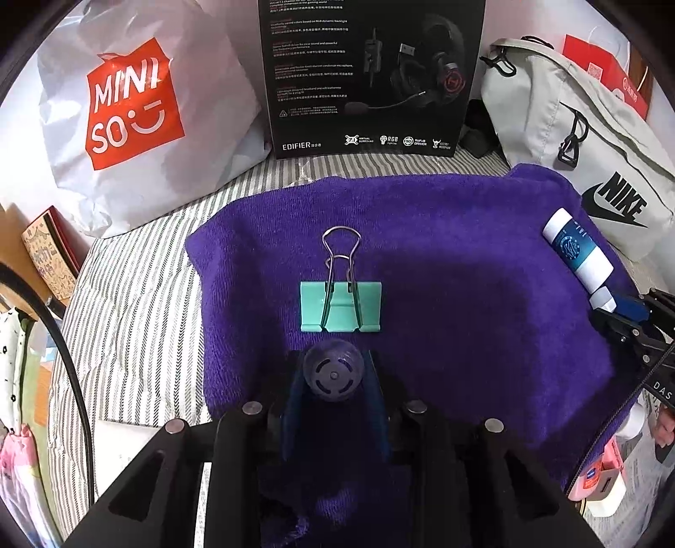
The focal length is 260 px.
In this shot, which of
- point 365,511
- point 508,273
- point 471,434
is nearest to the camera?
point 471,434

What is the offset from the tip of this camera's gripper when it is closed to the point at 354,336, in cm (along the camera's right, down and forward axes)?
(1.1, -1.2, 0.4)

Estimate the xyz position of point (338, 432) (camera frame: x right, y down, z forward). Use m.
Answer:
(0.002, 0.065, 0.109)

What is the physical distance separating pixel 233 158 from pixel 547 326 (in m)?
0.29

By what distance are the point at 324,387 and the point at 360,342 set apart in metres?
0.03

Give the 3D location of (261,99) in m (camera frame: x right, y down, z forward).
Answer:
(-0.071, -0.191, 0.195)

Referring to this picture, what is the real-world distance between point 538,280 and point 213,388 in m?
0.22

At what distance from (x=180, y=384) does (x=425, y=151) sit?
317 mm

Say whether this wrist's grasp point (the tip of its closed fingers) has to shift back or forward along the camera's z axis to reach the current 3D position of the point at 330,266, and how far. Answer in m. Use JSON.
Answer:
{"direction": "forward", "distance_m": 0.027}

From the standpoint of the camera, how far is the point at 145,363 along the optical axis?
0.13 m

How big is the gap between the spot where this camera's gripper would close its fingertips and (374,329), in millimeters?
27

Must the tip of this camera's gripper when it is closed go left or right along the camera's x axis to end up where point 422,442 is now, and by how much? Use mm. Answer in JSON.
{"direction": "right", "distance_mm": 24}

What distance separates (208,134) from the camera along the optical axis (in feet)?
0.53

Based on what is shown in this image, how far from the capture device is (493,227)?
0.18m

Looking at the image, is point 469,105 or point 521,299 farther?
point 469,105

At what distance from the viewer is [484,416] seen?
4.25 inches

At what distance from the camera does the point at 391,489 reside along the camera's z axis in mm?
92

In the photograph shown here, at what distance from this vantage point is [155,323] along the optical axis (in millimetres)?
147

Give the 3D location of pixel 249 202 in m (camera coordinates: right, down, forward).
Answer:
(-0.053, -0.057, 0.150)

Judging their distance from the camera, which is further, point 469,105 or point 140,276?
point 469,105

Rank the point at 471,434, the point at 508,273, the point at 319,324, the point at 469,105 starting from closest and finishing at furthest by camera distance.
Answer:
the point at 471,434
the point at 319,324
the point at 508,273
the point at 469,105

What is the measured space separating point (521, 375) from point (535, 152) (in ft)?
0.79

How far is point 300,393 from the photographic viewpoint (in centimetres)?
9.3

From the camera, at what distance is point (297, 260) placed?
157 mm

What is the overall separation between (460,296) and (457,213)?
74 mm

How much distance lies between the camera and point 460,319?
0.14m
